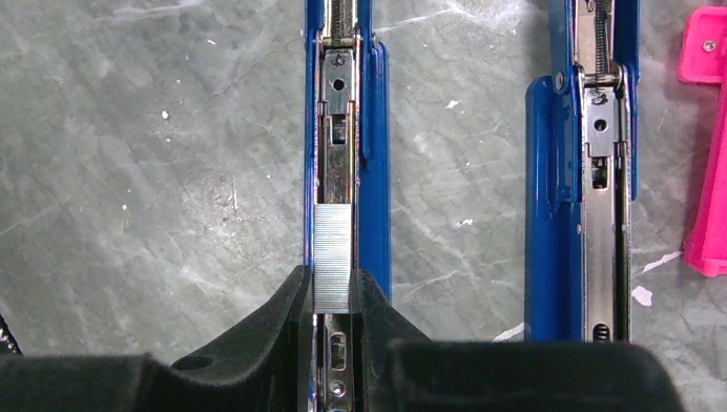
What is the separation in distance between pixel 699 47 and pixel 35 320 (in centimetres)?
29.5

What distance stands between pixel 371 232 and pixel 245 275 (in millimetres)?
60

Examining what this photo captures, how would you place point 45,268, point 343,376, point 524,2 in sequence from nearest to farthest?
point 343,376 → point 524,2 → point 45,268

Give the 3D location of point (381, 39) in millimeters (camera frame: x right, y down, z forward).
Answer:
(7, -66, 184)

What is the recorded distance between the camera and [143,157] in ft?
0.64

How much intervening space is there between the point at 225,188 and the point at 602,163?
14.4 centimetres

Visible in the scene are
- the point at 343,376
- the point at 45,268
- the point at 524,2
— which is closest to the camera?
the point at 343,376

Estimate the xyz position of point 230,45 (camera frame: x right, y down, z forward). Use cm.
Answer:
(-5.5, -6.7, 19.0)

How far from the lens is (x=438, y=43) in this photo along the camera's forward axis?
0.18 metres

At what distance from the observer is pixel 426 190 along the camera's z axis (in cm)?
18.5

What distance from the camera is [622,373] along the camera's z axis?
3.3 centimetres

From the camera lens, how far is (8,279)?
20.4 cm

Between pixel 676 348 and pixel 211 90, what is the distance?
8.42 inches

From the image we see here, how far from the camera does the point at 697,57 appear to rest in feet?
0.54

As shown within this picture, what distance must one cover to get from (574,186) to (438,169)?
51 mm

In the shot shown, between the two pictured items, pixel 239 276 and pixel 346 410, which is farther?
pixel 239 276

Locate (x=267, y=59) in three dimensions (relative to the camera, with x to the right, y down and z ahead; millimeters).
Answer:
(-40, -60, 189)

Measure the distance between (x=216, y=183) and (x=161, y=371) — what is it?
16.4cm

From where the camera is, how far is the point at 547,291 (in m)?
0.17

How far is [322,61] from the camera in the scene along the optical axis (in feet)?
0.52

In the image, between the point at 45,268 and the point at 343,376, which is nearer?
the point at 343,376

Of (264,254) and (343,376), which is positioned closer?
(343,376)

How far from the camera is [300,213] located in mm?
190
